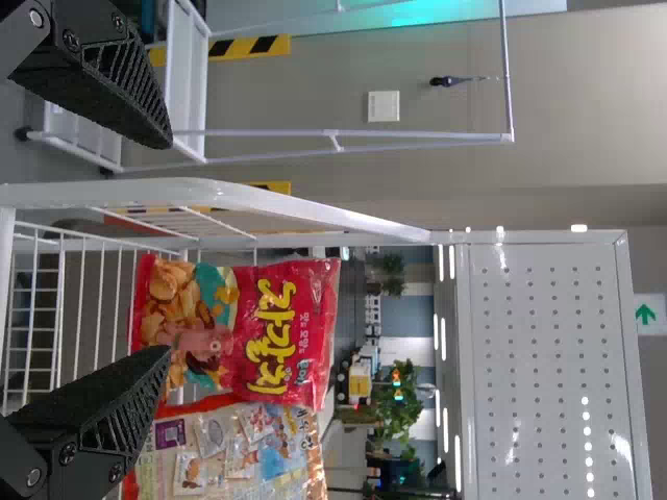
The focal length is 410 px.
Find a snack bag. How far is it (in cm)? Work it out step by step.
Location: (248, 330)
Edge pixels: (134, 316), (331, 335)
Apparent size = √((331 − 134)² + (335 − 316)²) = 198 px
Real size ≈ 21.2 cm
Distance = focal length × real size / apparent size = 410 × 21.2 / 198 = 43.9 cm
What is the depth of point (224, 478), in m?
0.42
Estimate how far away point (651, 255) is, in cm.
212.0
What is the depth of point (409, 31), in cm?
157.5
